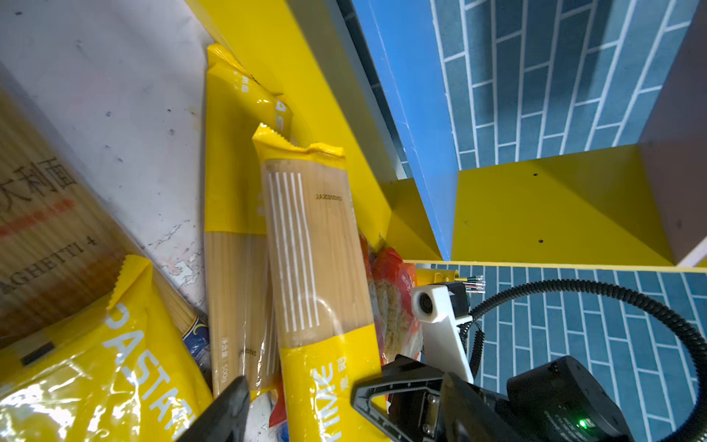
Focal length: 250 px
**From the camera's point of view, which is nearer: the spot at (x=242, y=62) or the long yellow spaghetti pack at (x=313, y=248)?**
long yellow spaghetti pack at (x=313, y=248)

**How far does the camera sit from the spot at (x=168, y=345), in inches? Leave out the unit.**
6.0

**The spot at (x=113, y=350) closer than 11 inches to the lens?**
Yes

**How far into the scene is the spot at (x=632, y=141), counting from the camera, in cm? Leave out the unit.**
49.2

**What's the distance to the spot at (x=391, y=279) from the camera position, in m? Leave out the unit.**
0.434

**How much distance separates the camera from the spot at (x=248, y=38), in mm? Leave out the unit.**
247

